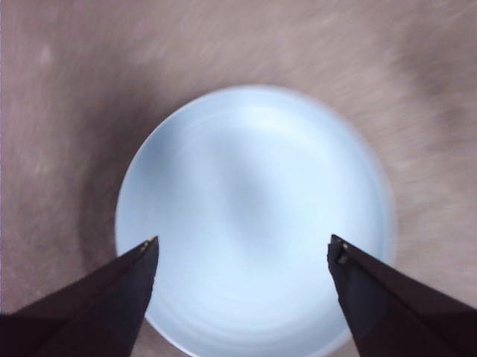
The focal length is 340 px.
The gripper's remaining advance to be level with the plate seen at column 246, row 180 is 0.13 m.
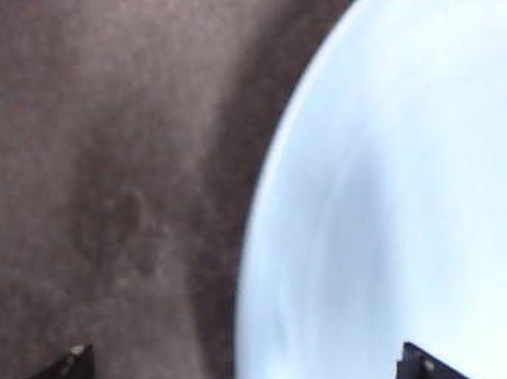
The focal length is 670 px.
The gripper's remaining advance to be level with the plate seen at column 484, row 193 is 0.05 m.
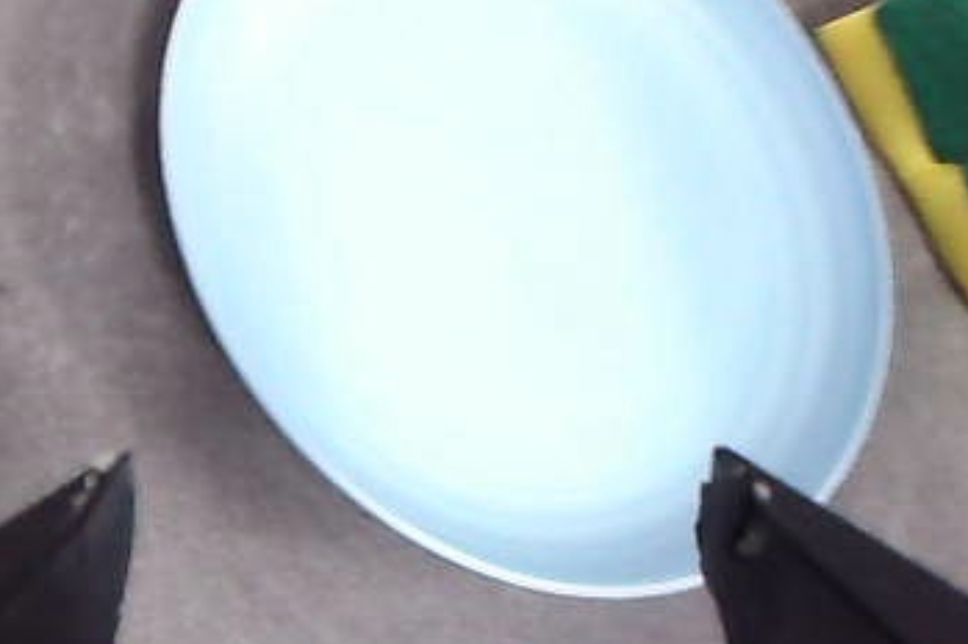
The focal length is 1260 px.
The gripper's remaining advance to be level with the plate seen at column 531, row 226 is 0.19 m.
